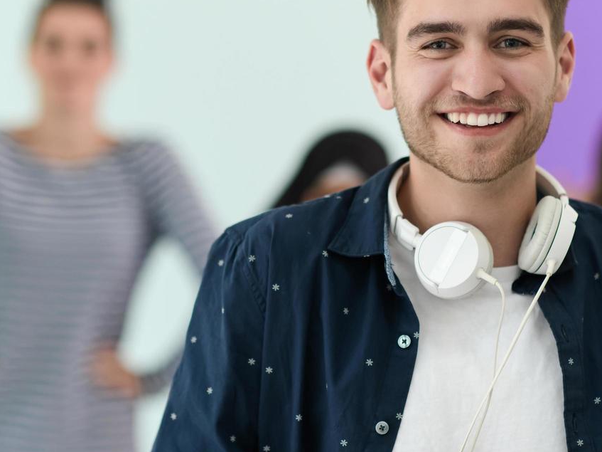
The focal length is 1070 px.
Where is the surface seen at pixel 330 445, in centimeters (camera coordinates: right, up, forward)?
(4, -28, 136)

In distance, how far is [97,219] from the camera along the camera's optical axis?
329cm

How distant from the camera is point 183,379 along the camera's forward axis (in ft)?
4.58

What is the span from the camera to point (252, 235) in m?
1.42

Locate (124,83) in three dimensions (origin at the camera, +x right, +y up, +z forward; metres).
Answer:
(-0.58, 0.46, 3.47)

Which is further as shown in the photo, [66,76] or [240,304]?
[66,76]

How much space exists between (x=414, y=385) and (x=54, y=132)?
2.26m

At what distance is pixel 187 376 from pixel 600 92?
2.77 m

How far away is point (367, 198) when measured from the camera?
4.90 feet

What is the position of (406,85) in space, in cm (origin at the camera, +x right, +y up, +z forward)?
(14, 19, 143)

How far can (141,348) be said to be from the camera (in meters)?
3.45

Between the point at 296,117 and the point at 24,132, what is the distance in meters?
0.89

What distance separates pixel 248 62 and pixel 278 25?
6.5 inches

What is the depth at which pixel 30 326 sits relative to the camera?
3294mm

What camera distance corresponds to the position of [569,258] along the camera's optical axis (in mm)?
1454

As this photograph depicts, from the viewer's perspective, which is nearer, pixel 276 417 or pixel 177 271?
pixel 276 417

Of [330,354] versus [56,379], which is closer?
[330,354]

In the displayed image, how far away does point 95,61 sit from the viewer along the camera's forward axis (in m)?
3.43

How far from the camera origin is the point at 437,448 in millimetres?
1355

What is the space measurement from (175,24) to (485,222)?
224 cm

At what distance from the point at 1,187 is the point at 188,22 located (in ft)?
2.69
